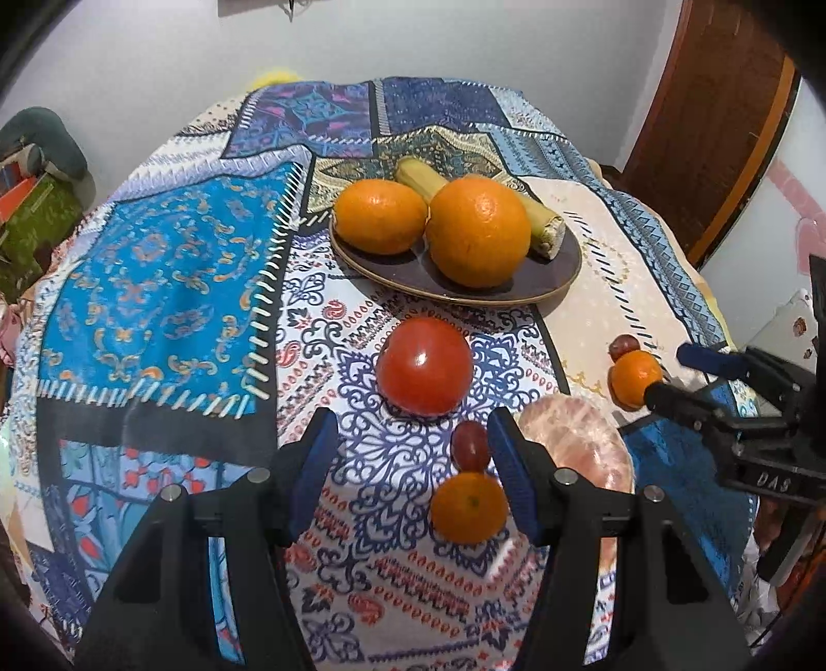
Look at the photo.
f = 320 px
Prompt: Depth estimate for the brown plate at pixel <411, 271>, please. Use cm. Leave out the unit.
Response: 20.7

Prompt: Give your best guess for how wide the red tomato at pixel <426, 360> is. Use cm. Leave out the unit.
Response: 4.4

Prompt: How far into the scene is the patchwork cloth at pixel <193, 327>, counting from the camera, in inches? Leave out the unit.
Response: 6.7

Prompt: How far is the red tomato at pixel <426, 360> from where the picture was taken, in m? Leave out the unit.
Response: 0.137

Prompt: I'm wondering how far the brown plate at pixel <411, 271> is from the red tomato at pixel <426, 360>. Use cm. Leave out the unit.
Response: 8.8

